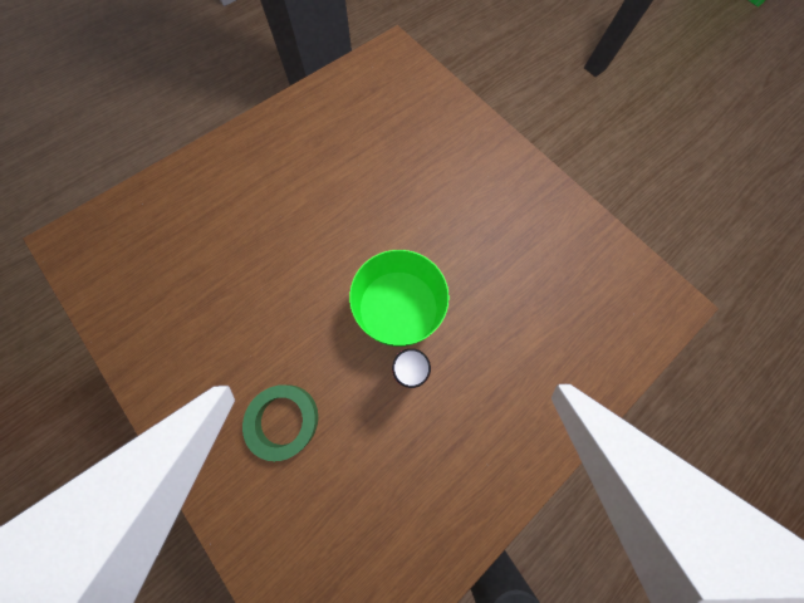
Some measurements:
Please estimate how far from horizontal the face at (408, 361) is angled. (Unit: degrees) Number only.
0
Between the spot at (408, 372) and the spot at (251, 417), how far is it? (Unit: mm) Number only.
281
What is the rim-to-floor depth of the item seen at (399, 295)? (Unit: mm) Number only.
84
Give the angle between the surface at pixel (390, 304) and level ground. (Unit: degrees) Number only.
0
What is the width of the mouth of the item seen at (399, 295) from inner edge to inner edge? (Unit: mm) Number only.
156
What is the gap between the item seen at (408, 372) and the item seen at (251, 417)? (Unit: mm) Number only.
140
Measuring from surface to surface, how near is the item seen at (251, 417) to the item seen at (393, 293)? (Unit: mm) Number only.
142
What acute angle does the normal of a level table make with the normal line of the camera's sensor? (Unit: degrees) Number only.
15
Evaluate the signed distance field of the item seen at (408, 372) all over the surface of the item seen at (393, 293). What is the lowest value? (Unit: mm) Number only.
11
